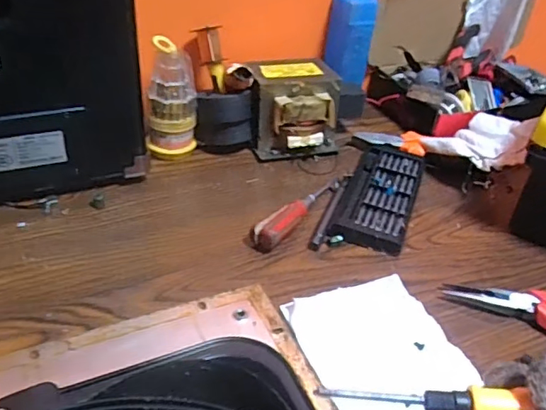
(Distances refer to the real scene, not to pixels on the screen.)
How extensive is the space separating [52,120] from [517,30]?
0.569 m

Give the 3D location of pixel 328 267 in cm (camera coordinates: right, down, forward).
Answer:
(4.6, 5.2, 43.7)

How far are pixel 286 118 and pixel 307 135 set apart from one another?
0.031 meters

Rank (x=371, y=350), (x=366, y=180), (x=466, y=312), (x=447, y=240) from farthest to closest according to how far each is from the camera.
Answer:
(x=366, y=180) > (x=447, y=240) > (x=466, y=312) > (x=371, y=350)

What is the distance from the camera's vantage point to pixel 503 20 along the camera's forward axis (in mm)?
661

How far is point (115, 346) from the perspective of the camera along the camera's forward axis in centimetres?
35.5

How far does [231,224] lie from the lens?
18.69 inches

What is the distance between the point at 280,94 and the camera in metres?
0.528

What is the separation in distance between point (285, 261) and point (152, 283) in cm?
11.0

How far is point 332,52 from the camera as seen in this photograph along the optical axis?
0.593m

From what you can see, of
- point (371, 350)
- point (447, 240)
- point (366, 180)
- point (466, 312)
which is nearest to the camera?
point (371, 350)

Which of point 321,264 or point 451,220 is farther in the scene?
point 451,220

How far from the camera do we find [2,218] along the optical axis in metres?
0.450

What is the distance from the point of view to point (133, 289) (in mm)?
399

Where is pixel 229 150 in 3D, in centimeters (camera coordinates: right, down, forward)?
(-4.7, -5.9, 55.9)

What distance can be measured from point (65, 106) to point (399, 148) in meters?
0.339

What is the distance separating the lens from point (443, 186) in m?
0.545

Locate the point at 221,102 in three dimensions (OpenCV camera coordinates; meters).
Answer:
(-0.052, -0.103, 0.529)

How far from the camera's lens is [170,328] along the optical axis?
0.372 metres

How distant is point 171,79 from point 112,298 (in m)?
0.217

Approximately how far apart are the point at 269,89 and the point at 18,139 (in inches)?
9.24

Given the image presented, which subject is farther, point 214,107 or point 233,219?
point 214,107
